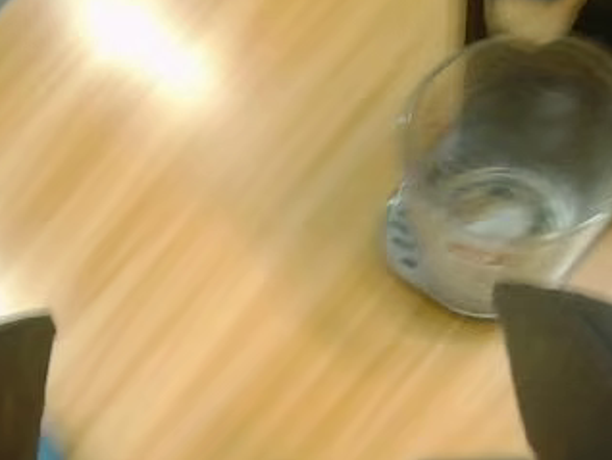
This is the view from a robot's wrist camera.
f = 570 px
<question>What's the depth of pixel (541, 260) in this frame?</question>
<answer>about 194 millimetres</answer>
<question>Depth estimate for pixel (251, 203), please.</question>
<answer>about 324 millimetres</answer>
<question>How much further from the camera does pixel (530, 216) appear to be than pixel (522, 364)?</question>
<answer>about 149 millimetres</answer>
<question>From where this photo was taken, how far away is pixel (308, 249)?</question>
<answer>about 306 millimetres</answer>
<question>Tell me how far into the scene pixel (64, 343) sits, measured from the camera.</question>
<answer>about 310 millimetres</answer>
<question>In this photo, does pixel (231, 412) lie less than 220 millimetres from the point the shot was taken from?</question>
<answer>no</answer>
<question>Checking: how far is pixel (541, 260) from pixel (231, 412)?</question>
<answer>about 162 millimetres</answer>
